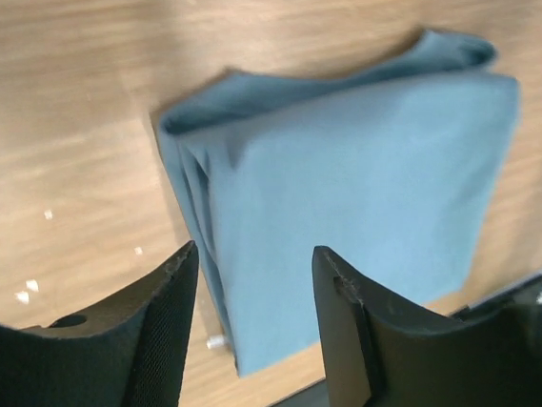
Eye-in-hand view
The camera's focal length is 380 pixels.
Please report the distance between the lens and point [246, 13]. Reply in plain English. The camera is separated from point [246, 13] by 203 millimeters.
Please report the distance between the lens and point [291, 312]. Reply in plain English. The camera is separated from point [291, 312] by 283 millimeters.
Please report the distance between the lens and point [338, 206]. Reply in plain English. The camera is separated from point [338, 206] by 250 millimeters.
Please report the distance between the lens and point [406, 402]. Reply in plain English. The camera is separated from point [406, 402] by 61 millimeters.
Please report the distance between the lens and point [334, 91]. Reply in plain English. The camera is separated from point [334, 91] by 245 millimeters.
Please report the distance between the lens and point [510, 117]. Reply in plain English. The camera is separated from point [510, 117] by 275 millimeters.
